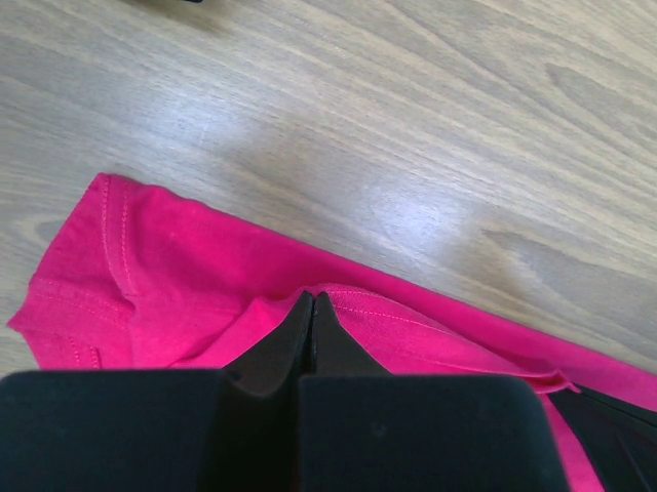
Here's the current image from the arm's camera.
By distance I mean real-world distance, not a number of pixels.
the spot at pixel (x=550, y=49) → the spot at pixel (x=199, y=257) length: 21.6 cm
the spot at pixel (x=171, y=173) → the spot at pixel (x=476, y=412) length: 19.0 cm
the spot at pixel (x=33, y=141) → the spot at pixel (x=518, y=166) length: 24.5 cm
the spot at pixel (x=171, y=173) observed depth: 19.3 cm
